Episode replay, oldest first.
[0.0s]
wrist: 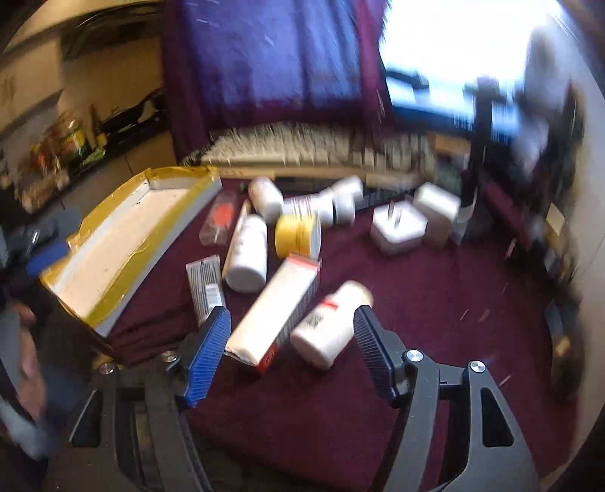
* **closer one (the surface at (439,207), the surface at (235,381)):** the surface at (235,381)
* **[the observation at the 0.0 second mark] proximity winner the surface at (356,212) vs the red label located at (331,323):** the red label located at (331,323)
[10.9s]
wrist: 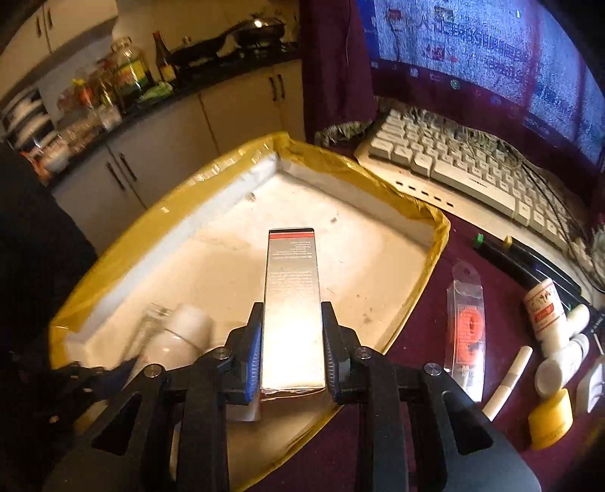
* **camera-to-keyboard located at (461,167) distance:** 19.3 centimeters
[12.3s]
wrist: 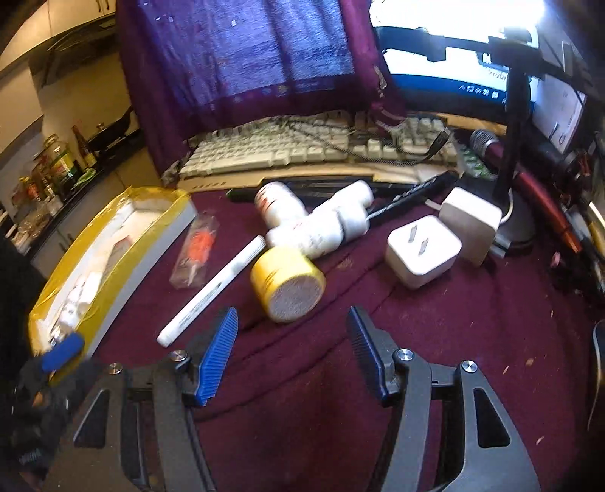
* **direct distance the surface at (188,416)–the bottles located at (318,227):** 14.6 centimeters
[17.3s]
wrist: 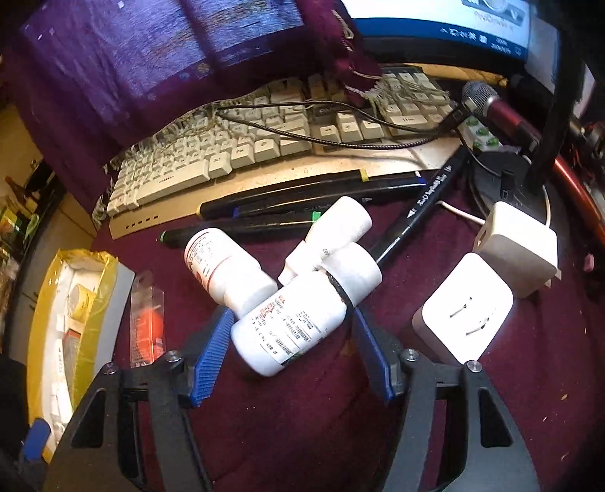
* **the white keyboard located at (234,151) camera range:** 19.3 centimeters
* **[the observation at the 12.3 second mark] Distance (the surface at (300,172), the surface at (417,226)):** 17.2 centimeters
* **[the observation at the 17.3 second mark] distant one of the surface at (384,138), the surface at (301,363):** the surface at (384,138)
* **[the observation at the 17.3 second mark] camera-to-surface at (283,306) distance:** 10.3 centimeters
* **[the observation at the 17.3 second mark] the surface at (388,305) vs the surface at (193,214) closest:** the surface at (388,305)
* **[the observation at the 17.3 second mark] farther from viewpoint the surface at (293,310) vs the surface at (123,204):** the surface at (123,204)
